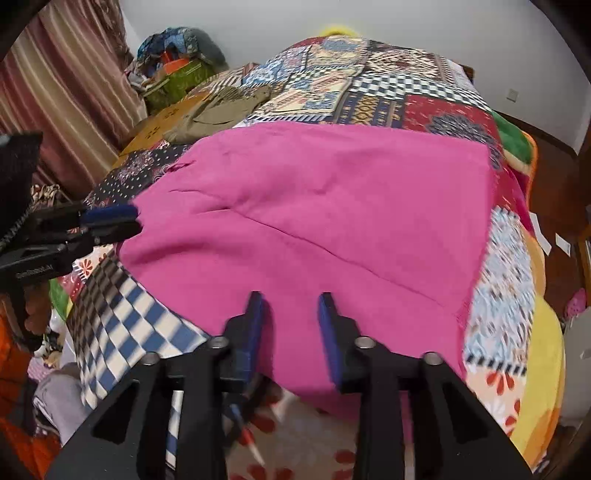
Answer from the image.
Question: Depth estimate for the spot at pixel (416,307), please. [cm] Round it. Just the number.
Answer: 11

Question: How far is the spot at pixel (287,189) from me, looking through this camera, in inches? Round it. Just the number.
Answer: 7

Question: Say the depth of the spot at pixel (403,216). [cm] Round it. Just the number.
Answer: 14

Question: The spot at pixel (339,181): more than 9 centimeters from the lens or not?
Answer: Yes.

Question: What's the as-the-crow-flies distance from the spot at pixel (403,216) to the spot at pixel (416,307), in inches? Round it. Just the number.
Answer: 2

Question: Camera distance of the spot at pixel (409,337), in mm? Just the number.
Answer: 100

